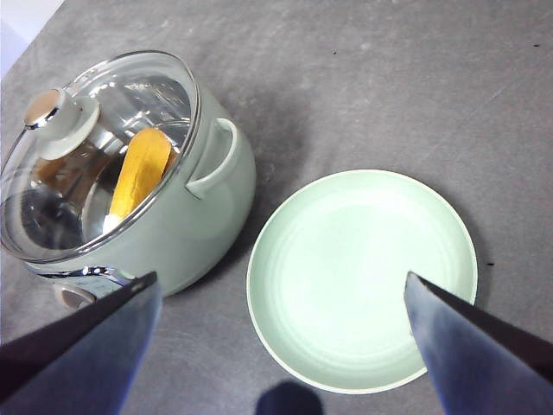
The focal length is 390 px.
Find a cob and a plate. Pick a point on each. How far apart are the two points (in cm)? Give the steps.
Cob: pixel (141, 173), depth ≈ 41.8 cm
Plate: pixel (363, 277), depth ≈ 35.5 cm
Gap in the image plane ≈ 24.6 cm
Depth gap = 41.8 − 35.5 = 6.3 cm
Distance = √(gap in the image plane² + depth gap²) = √(24.6² + 6.3²) = 25.4 cm
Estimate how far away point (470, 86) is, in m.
0.41
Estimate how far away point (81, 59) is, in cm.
79.0
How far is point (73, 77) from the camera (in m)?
0.76
